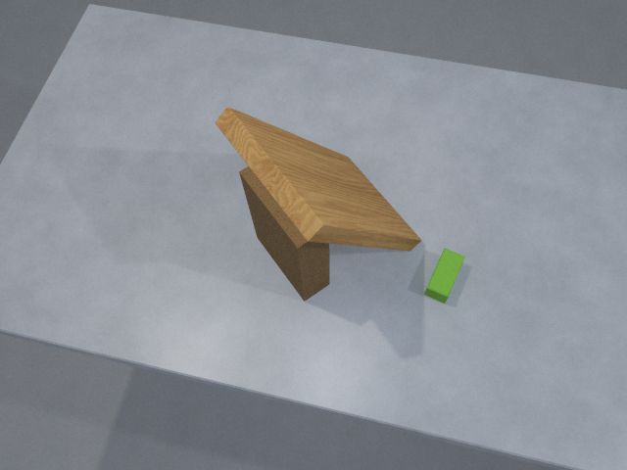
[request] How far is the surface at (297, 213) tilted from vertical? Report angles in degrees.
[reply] 56
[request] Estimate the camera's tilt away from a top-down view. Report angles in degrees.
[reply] 25
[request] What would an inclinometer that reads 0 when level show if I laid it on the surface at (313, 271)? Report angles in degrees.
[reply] 90
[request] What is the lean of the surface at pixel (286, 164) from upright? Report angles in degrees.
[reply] 34
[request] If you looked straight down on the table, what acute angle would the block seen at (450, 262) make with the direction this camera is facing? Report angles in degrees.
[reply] 30
